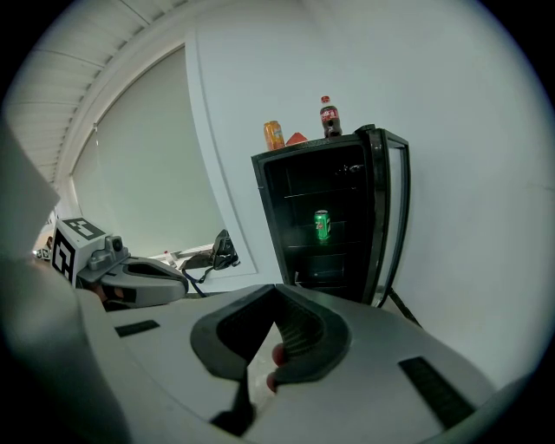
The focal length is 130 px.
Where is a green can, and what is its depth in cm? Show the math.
Location: (323, 222)
Edges: (320, 210), (325, 239)
Apparent size = sqrt((325 - 320)**2 + (239 - 210)**2) = 29 px
True size ~ 12.5 cm
Distance = focal length * true size / apparent size = 130 * 12.5 / 29 = 56.0 cm
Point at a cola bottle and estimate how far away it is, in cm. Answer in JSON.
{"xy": [328, 113], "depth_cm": 34.0}
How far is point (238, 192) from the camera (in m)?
0.81
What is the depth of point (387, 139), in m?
0.24
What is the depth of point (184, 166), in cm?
77.2
